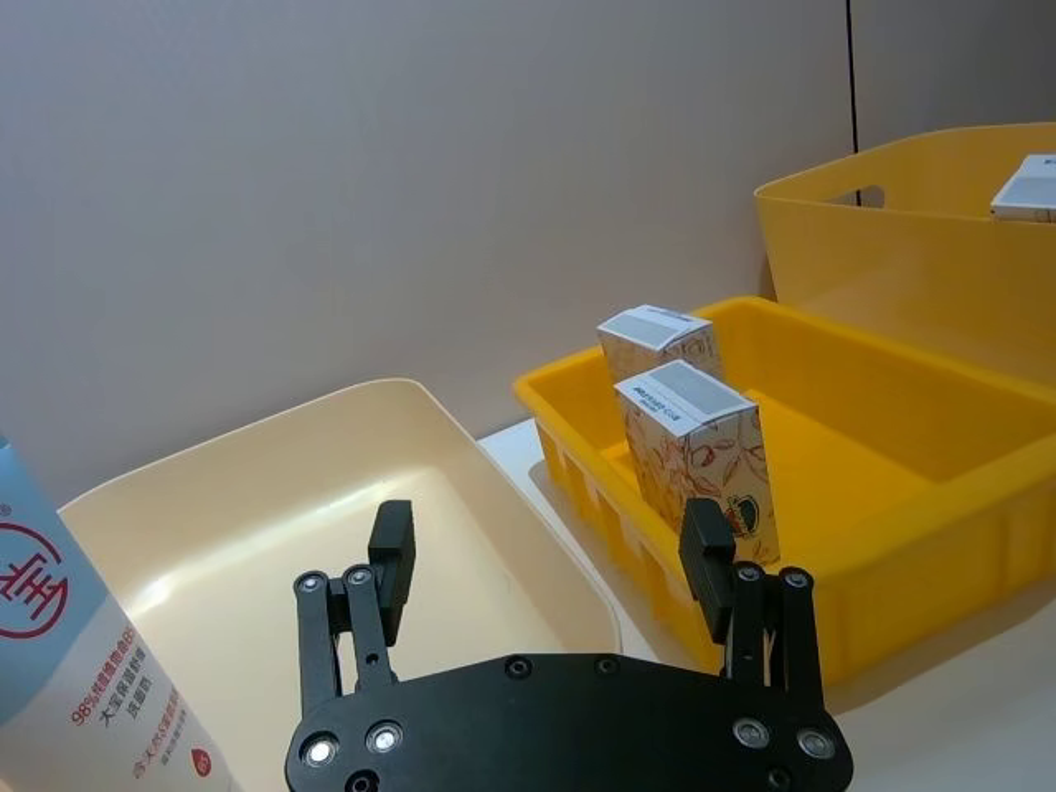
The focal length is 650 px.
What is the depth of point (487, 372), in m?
0.506
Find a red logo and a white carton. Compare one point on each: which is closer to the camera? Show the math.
Red logo: at (35, 586), depth ≈ 20.2 cm
White carton: at (695, 436), depth ≈ 24.6 cm
Comparison: 20.2 < 24.6
Closer: red logo
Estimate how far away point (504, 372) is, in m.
0.512
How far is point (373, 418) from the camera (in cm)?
46.2
